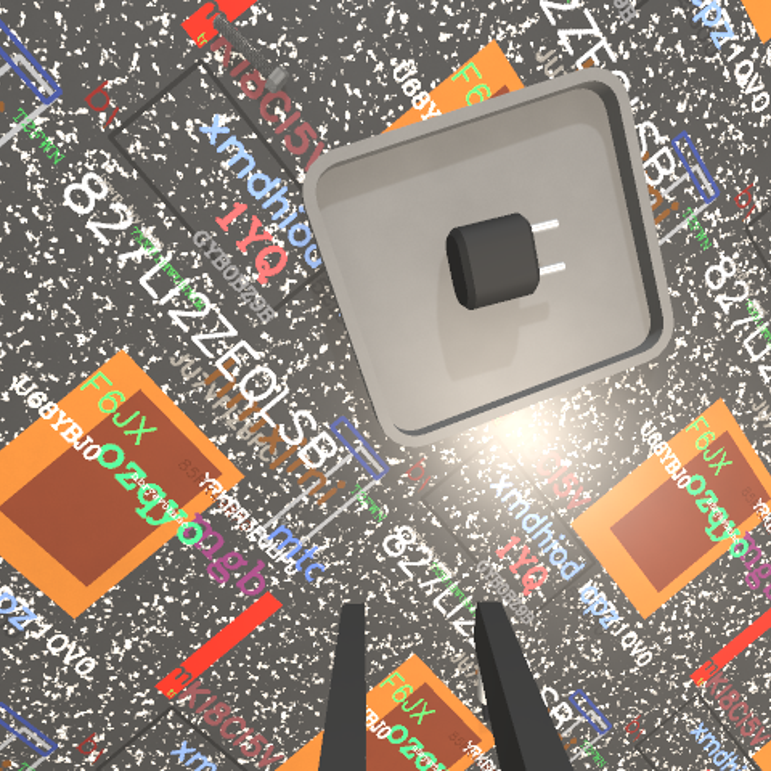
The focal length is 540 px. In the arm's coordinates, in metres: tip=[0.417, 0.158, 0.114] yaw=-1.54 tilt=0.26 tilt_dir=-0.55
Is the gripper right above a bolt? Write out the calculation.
Bolt: at (252, 55)
Where the gripper would land: (343, 425)
Gap right in the image: about -0.033 m
Gap up in the image: about 0.157 m
Image right, in the arm's axes = (cos(yaw), sin(yaw)) = (cos(-1.54), sin(-1.54)) = (0.031, -1.000)
Image up, in the arm's axes = (-sin(yaw), cos(yaw)) = (1.000, 0.031)
Move = gap right * image right + gap up * image up = -0.033 * (0.031, -1.000) + 0.157 * (1.000, 0.031) = (0.156, 0.038) m
Target = tip + move = (0.417, 0.158) + (0.156, 0.038) = (0.573, 0.196) m
Distance to move = sqrt(0.156^2 + 0.038^2) = 0.161 m
Lined up (within 0.02 m)? 0.161 >= 0.02, so no
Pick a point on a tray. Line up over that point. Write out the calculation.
Tray: at (473, 175)
Where the gripper would land: (343, 425)
Gap right in the image: about 0.061 m
Gap up in the image: about 0.114 m
Image right, in the arm's axes = (cos(yaw), sin(yaw)) = (cos(-1.54), sin(-1.54)) = (0.031, -1.000)
Image up, in the arm's axes = (-sin(yaw), cos(yaw)) = (1.000, 0.031)
Move = gap right * image right + gap up * image up = 0.061 * (0.031, -1.000) + 0.114 * (1.000, 0.031) = (0.116, -0.057) m
Target = tip + move = (0.417, 0.158) + (0.116, -0.057) = (0.533, 0.101) m
Distance to move = sqrt(0.116^2 + (-0.057)^2) = 0.129 m
Lined up before the move (within 0.02 m)? 0.129 >= 0.02, so no
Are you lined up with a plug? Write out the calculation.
Plug: at (497, 259)
Where the gripper would land: (343, 425)
Gap right in the image: about 0.063 m
Gap up in the image: about 0.076 m
Image right, in the arm's axes = (cos(yaw), sin(yaw)) = (cos(-1.54), sin(-1.54)) = (0.031, -1.000)
Image up, in the arm's axes = (-sin(yaw), cos(yaw)) = (1.000, 0.031)
Move = gap right * image right + gap up * image up = 0.063 * (0.031, -1.000) + 0.076 * (1.000, 0.031) = (0.078, -0.061) m
Target = tip + move = (0.417, 0.158) + (0.078, -0.061) = (0.495, 0.097) m
Distance to move = sqrt(0.078^2 + (-0.061)^2) = 0.099 m
Lined up (within 0.02 m)? 0.099 >= 0.02, so no
